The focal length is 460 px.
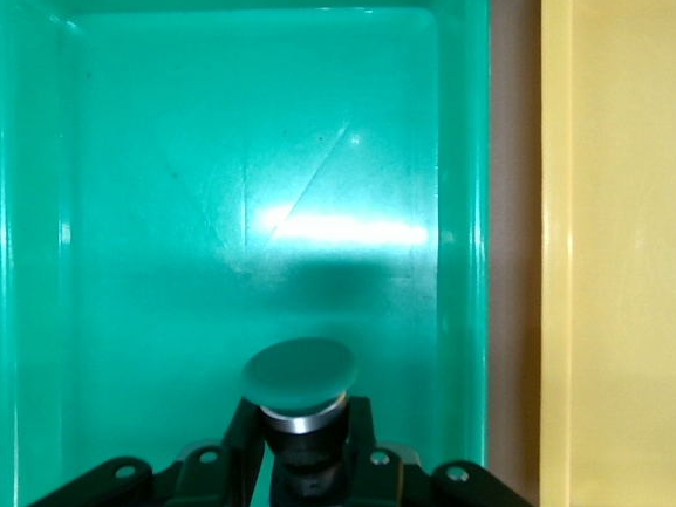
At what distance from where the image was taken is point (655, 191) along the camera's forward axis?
0.244m

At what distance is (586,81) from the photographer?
9.62 inches

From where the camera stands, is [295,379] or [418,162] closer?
[295,379]

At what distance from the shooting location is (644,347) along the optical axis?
9.57 inches

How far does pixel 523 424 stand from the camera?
0.799ft

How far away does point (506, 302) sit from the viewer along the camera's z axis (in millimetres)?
243

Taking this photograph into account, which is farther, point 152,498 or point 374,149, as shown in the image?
point 374,149

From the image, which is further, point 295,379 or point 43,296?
point 43,296

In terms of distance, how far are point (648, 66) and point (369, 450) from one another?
254mm

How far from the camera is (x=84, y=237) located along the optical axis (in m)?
0.254

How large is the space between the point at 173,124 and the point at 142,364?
136 mm

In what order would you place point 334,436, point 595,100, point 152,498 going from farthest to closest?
point 595,100
point 334,436
point 152,498

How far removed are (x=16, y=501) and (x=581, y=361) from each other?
1.011 feet

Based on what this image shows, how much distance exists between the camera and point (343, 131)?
9.83 inches

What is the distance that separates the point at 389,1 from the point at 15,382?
28.3cm

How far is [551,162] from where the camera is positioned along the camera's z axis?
21.8cm

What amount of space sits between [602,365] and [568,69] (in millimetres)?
155

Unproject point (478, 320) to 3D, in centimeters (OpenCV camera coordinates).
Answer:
(7.0, 3.3, 22.4)

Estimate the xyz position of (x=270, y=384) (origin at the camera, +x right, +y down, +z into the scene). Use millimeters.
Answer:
(-21, 42, 143)

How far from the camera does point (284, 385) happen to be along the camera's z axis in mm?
142

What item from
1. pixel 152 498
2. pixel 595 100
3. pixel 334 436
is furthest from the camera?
pixel 595 100

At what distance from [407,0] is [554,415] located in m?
0.228

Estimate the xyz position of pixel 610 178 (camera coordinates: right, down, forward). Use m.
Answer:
(0.148, -0.041, 0.244)
